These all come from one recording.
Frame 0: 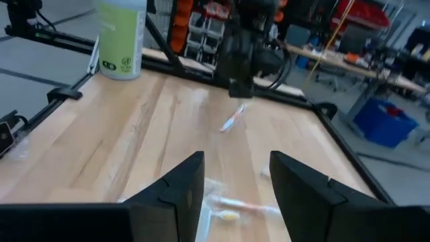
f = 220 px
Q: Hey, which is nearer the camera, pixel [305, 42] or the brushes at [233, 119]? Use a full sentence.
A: Of the brushes at [233, 119] and pixel [305, 42], the one nearer the lens is the brushes at [233, 119].
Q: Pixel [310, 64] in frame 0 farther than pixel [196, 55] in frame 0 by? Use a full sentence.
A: Pixel [310, 64] in frame 0 is farther from the camera than pixel [196, 55] in frame 0 by 191 cm.
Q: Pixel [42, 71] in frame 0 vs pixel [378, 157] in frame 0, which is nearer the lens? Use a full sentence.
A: Between pixel [378, 157] in frame 0 and pixel [42, 71] in frame 0, the nearer to the camera turns out to be pixel [42, 71] in frame 0.
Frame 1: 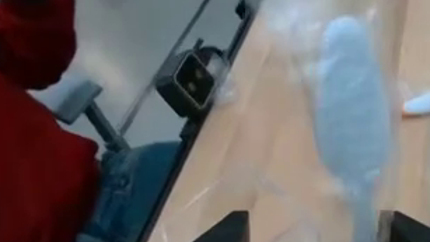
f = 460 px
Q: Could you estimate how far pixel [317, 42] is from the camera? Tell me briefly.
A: The camera is separated from pixel [317, 42] by 42 cm.
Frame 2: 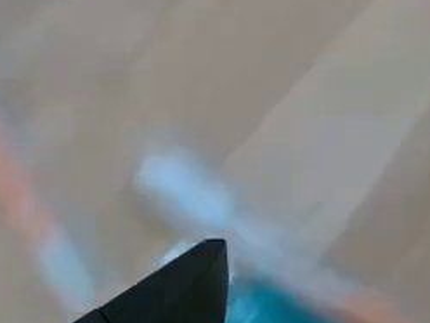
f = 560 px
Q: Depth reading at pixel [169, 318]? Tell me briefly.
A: The camera's distance to pixel [169, 318] comes out to 7 cm.
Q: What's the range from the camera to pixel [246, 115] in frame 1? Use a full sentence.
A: Measured from the camera, pixel [246, 115] in frame 1 is 40 cm away.
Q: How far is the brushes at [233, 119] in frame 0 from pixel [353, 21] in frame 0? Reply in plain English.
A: Straight-line distance, the brushes at [233, 119] in frame 0 to pixel [353, 21] in frame 0: 427 cm.
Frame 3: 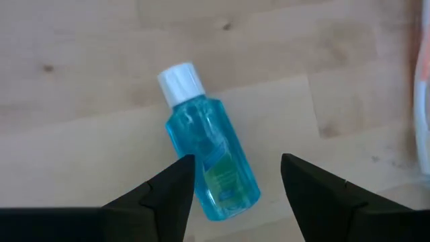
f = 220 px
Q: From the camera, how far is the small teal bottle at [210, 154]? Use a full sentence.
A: From where the picture was taken, the small teal bottle at [210, 154] is about 12 cm away.
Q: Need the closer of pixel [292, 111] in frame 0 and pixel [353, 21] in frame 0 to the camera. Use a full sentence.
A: The nearer to the camera, of pixel [292, 111] in frame 0 and pixel [353, 21] in frame 0, is pixel [292, 111] in frame 0.
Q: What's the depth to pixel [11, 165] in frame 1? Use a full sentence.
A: Seen from the camera, pixel [11, 165] in frame 1 lies at a depth of 67 cm.
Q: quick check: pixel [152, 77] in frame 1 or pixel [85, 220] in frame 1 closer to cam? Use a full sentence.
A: Checking pixel [152, 77] in frame 1 against pixel [85, 220] in frame 1, the one with less depth is pixel [85, 220] in frame 1.
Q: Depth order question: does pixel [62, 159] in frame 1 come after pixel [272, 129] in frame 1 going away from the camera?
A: Yes
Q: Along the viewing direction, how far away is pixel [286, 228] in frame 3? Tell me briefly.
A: Pixel [286, 228] in frame 3 sits 15 cm from the camera.
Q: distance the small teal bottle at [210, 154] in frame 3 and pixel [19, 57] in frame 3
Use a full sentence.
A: The Euclidean distance from the small teal bottle at [210, 154] in frame 3 to pixel [19, 57] in frame 3 measures 13 cm.
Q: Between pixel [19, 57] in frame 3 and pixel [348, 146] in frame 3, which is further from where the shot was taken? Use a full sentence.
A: Looking at pixel [348, 146] in frame 3 and pixel [19, 57] in frame 3, the one further back is pixel [348, 146] in frame 3.
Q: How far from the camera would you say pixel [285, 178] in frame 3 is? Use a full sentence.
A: The camera's distance to pixel [285, 178] in frame 3 comes out to 10 cm.
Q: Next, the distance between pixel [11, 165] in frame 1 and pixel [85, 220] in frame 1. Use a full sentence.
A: Measured point to point, pixel [11, 165] in frame 1 and pixel [85, 220] in frame 1 are 14 cm apart.
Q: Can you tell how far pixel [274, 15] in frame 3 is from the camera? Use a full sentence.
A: From where the picture was taken, pixel [274, 15] in frame 3 is about 15 cm away.
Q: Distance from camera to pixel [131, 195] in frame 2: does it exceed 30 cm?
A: No
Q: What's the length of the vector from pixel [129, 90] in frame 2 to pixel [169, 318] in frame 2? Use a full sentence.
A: distance from pixel [129, 90] in frame 2 to pixel [169, 318] in frame 2 is roughly 15 cm
